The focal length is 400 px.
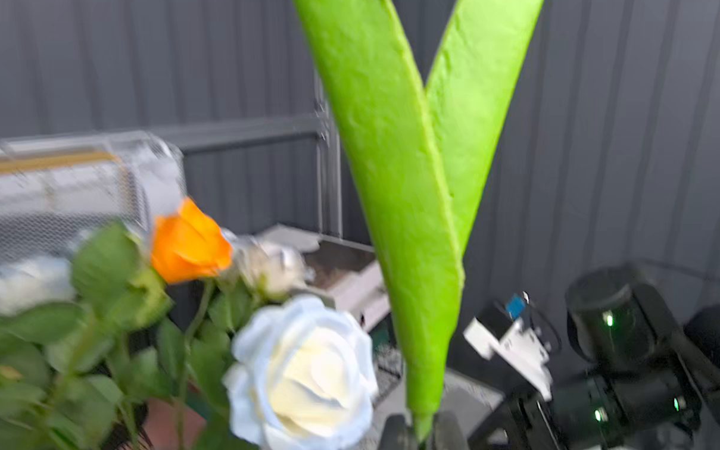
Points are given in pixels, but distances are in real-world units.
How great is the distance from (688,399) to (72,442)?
504 mm

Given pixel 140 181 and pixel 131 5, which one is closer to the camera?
pixel 140 181

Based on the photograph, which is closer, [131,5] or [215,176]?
[131,5]

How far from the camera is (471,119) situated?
0.073 metres

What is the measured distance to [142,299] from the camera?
35.3 cm

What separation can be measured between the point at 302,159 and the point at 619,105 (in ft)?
1.911

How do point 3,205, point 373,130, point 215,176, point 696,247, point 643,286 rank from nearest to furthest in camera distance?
point 373,130, point 643,286, point 3,205, point 696,247, point 215,176

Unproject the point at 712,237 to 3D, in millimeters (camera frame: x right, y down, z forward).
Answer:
(498, 17, 502)

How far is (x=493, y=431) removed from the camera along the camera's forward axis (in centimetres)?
34.1

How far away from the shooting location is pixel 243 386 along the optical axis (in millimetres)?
218

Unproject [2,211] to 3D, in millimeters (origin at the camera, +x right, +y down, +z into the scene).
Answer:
(-363, -16, 470)

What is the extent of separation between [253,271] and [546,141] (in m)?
0.469

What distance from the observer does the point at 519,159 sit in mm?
633

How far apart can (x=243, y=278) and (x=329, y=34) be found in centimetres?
39.2

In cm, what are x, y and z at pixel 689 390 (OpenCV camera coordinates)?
(24.6, 11.5, 27.1)

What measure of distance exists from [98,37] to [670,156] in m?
0.780

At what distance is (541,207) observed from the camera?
0.635 m

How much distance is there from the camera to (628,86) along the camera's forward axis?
512 millimetres

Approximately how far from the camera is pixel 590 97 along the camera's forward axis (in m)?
0.545

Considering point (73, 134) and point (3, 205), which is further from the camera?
point (73, 134)

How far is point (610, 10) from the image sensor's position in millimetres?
501

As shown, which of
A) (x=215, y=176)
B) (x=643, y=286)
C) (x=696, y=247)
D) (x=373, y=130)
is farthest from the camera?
(x=215, y=176)

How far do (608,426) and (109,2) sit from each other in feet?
2.328
